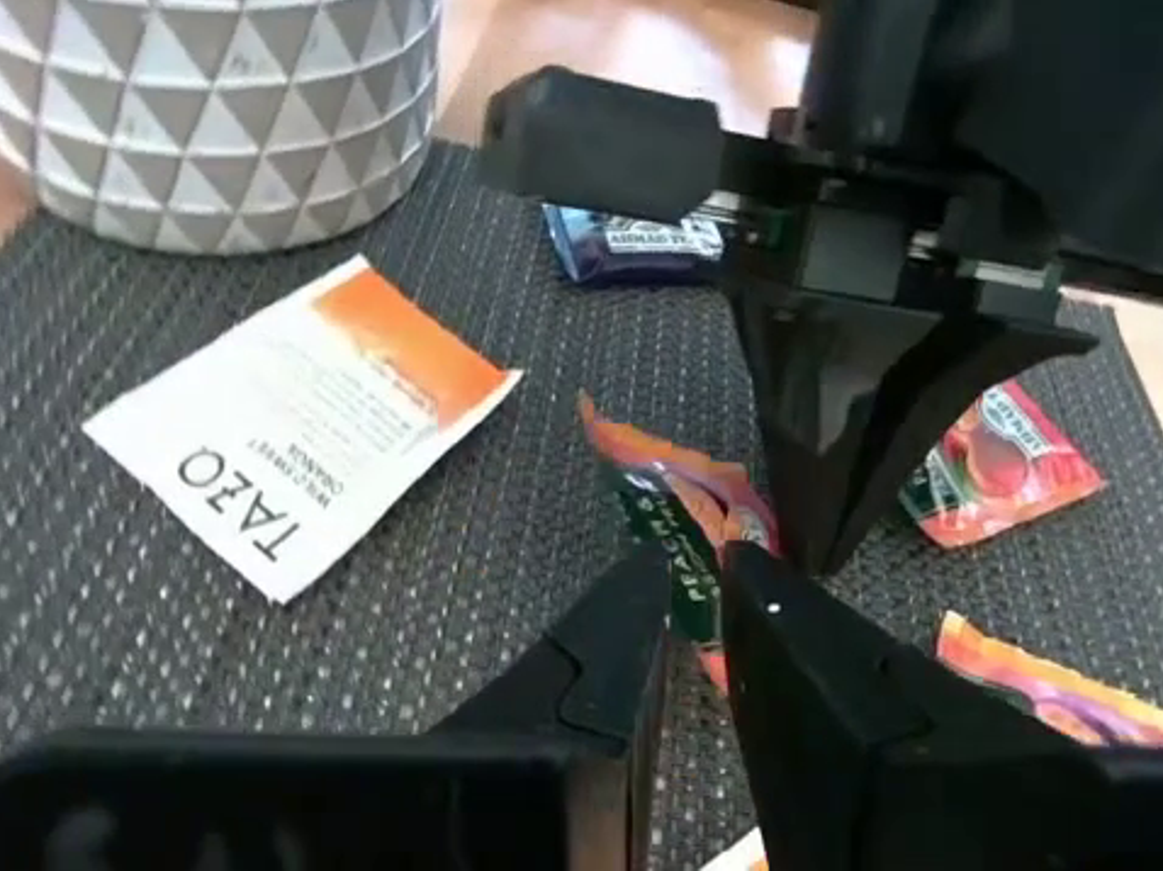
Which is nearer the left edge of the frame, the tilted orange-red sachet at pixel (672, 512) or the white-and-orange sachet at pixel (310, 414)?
the white-and-orange sachet

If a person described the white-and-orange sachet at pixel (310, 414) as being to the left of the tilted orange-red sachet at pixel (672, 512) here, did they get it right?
yes

